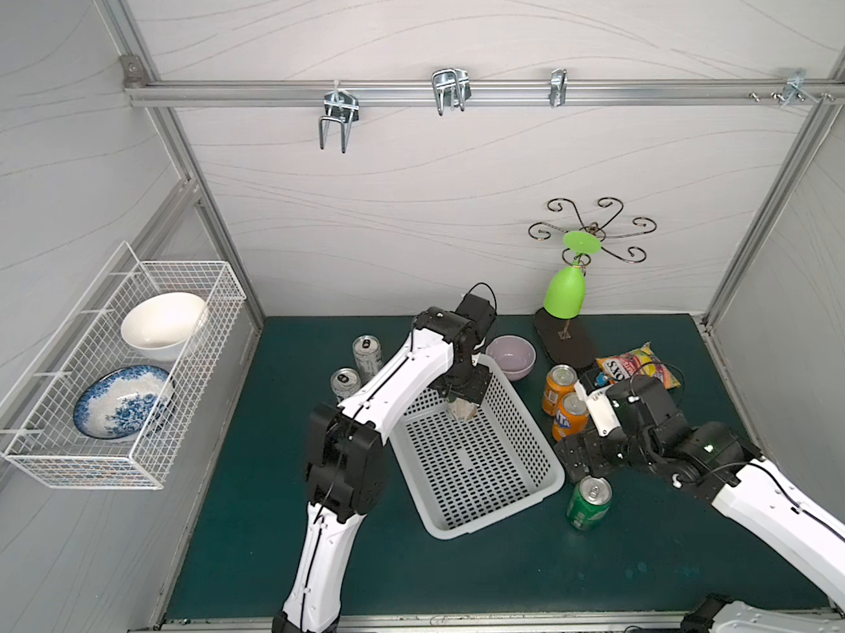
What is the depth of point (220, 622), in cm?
81.3
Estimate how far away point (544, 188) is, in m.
1.000
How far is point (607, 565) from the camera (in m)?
0.848
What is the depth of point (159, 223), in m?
0.838
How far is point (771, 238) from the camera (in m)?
1.063
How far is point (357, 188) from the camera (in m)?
0.994
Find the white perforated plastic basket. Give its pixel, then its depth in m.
(471, 466), 0.967 m
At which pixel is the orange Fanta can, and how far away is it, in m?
(561, 379), 0.990 m
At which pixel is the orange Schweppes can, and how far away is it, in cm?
(569, 421), 93.8 cm
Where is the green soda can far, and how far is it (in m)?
(590, 501), 0.812 m
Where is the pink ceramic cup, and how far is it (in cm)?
(516, 356), 113.0 cm
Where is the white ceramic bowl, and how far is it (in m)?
(158, 327), 0.758 m
